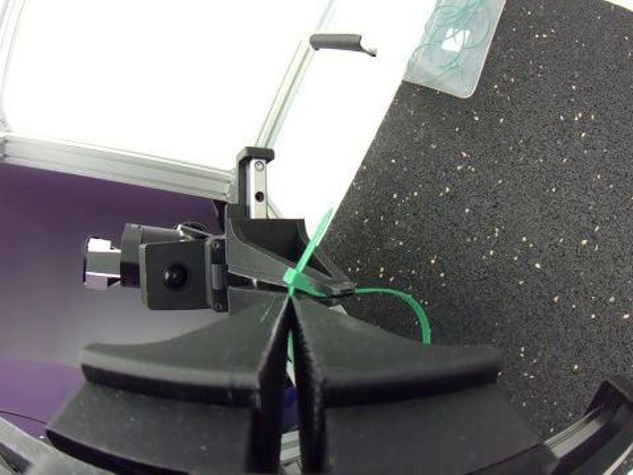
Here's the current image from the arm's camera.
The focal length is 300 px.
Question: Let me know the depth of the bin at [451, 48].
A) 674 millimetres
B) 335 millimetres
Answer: B)

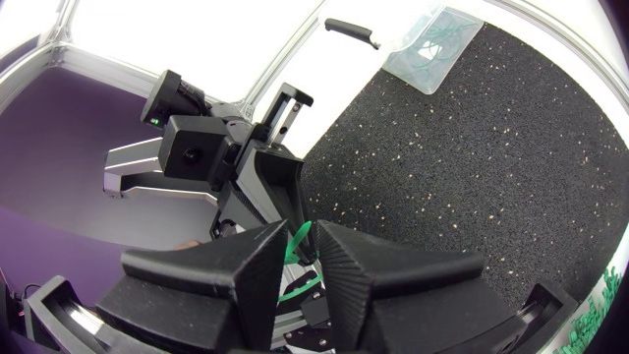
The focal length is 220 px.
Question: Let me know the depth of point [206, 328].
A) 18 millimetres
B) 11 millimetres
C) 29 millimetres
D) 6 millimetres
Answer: C)

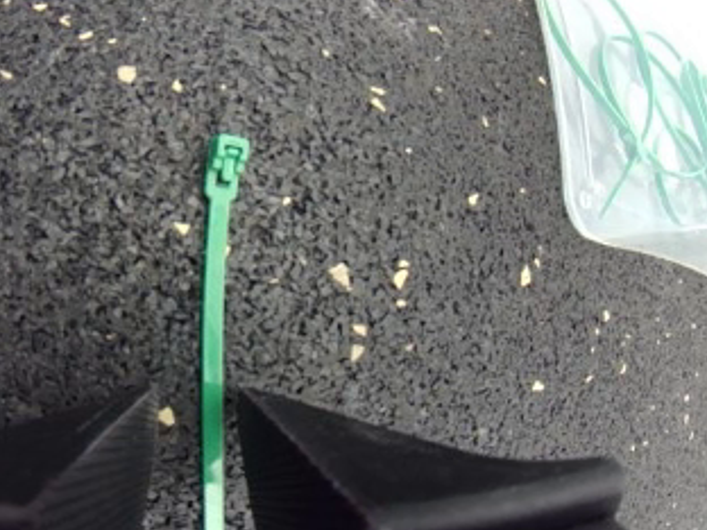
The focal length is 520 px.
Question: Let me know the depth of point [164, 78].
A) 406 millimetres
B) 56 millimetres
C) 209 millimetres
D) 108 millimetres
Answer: D)

